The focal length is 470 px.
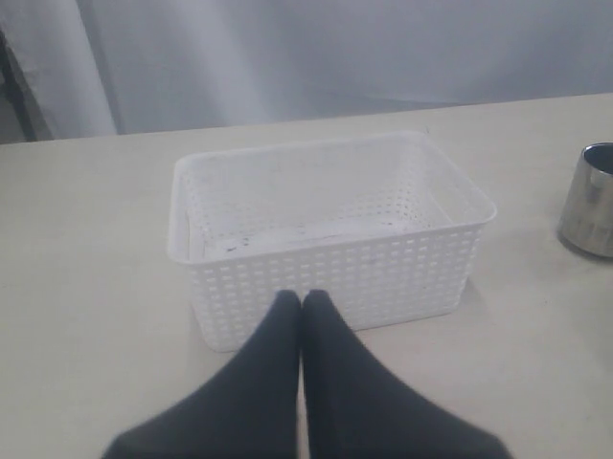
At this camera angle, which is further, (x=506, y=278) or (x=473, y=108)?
(x=473, y=108)

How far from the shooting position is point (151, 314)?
1.239 ft

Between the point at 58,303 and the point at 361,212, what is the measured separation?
0.906ft

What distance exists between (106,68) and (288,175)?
47.9 centimetres

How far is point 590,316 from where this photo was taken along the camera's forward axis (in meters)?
0.350

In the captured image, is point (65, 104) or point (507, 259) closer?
point (507, 259)

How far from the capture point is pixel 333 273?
306 millimetres

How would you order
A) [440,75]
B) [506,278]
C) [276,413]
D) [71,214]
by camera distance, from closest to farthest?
1. [276,413]
2. [506,278]
3. [71,214]
4. [440,75]

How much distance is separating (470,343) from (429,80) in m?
0.579

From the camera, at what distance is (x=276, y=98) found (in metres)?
0.800

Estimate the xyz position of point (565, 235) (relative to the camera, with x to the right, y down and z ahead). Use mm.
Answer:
(229, 24, 418)

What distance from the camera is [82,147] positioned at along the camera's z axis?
646 millimetres

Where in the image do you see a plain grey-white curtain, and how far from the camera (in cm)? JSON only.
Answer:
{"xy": [336, 57], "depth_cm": 76.8}

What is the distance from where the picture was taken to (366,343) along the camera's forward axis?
0.330 m

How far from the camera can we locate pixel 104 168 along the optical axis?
591 mm

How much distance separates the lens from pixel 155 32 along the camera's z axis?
71.6cm

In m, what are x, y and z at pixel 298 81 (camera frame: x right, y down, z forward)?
(-0.011, -0.211, 0.787)

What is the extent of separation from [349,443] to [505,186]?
0.504m
